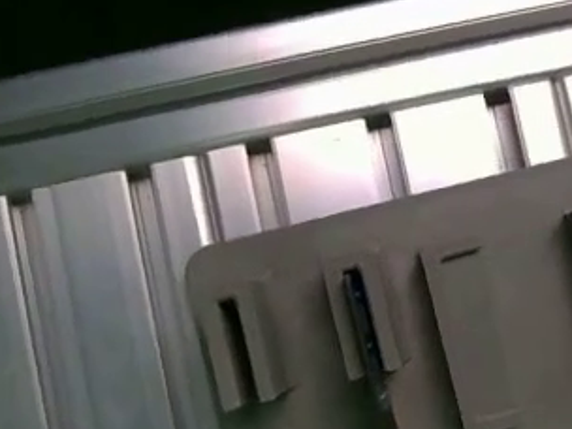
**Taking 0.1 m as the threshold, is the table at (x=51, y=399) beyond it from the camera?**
yes

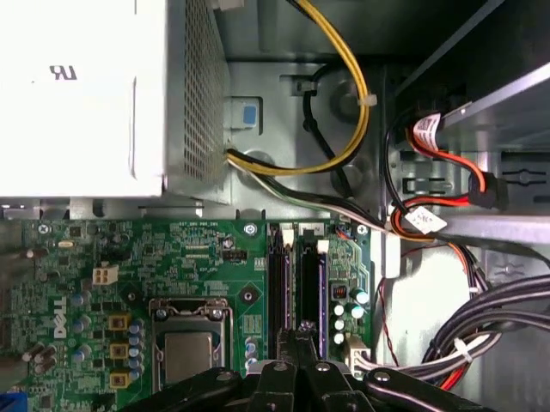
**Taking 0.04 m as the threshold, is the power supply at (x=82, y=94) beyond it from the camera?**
yes

